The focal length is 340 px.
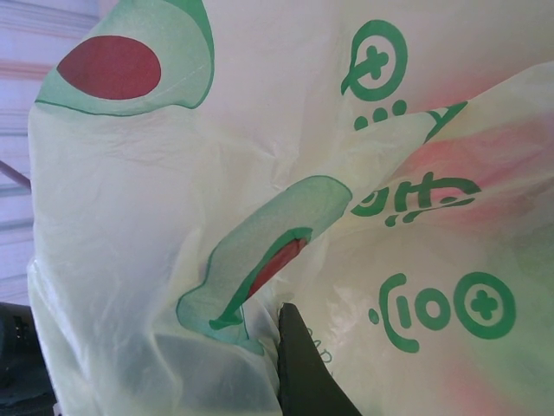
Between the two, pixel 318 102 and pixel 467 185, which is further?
pixel 318 102

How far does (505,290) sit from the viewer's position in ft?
0.60

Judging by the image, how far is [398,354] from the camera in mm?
220

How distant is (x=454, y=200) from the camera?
0.636 feet

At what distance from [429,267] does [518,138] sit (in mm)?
87

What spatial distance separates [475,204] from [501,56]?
81 mm

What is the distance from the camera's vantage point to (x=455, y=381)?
0.20 meters

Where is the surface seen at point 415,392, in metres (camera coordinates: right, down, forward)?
(0.088, 0.116, 0.212)

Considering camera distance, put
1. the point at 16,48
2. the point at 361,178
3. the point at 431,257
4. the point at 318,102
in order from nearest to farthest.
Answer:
the point at 361,178 < the point at 431,257 < the point at 318,102 < the point at 16,48

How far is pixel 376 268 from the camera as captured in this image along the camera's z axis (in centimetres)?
22.9

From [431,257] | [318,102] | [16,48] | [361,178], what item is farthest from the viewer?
[16,48]

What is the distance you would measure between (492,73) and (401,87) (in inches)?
1.94

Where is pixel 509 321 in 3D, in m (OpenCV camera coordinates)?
(0.126, 0.063, 0.182)

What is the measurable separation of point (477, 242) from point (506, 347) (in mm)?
58

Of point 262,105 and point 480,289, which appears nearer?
point 480,289

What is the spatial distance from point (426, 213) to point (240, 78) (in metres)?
0.16

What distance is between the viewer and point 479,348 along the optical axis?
0.19m

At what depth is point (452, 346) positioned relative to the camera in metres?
0.20

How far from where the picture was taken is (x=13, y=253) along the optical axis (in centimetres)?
67.8

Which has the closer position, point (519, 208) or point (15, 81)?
point (519, 208)

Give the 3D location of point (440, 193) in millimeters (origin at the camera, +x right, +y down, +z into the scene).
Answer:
(96, -7, 198)

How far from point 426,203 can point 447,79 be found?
75mm

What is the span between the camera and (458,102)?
0.20 meters
